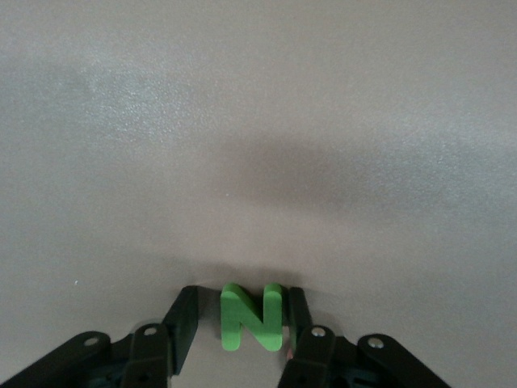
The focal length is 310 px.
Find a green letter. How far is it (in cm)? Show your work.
Position in the image: (239, 311)
Edge pixels: (221, 317), (281, 317)
Size in the image = 281 - 221 = 60 px
True size ~ 2.9 cm
Distance from the camera = focal length * true size / size in the image = 310 * 2.9 / 60 = 15.0 cm
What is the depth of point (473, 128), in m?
0.139
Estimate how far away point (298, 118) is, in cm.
14.0
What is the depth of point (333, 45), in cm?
13.4
